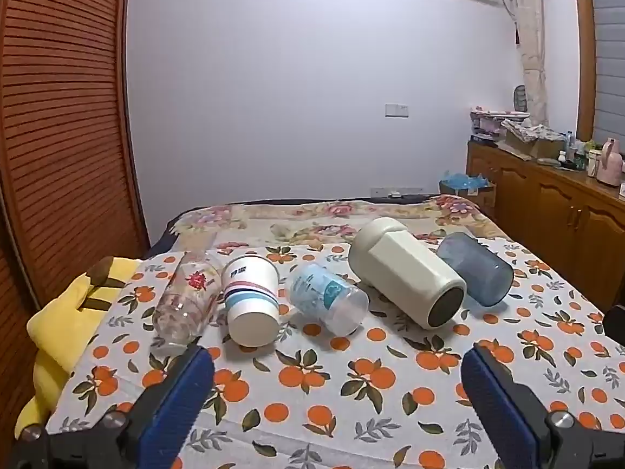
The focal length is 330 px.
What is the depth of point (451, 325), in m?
0.367
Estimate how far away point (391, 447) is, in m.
0.228
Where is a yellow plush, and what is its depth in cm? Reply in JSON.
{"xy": [70, 310], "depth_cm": 44.5}
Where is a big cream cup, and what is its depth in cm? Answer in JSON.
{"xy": [410, 272], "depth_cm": 34.9}
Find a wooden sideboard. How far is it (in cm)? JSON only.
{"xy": [586, 207], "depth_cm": 126.4}
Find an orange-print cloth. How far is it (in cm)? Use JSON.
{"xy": [342, 418], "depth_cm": 25.4}
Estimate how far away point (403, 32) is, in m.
1.873
